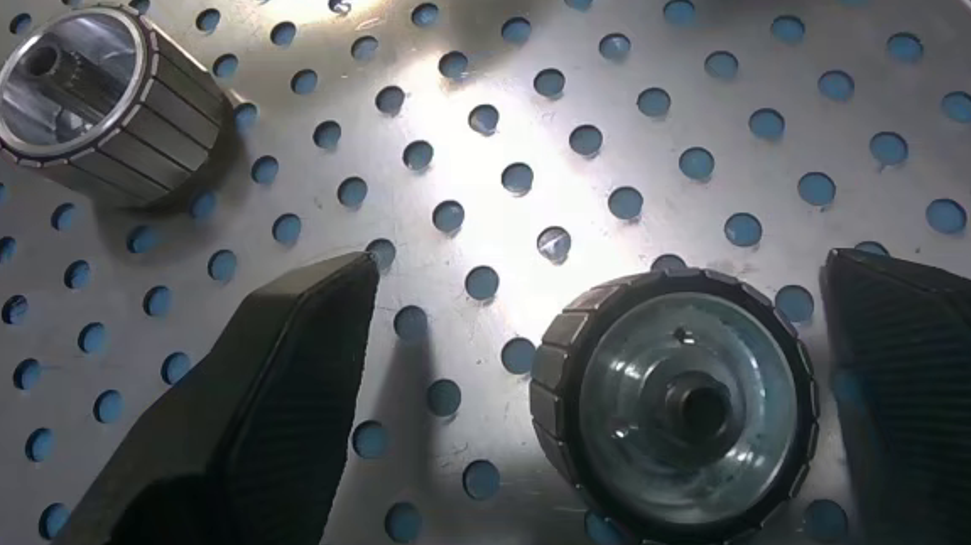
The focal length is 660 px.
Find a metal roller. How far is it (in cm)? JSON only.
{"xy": [103, 107], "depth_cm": 12.1}
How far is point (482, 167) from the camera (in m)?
0.12
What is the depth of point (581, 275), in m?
0.11
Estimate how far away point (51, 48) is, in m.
0.12
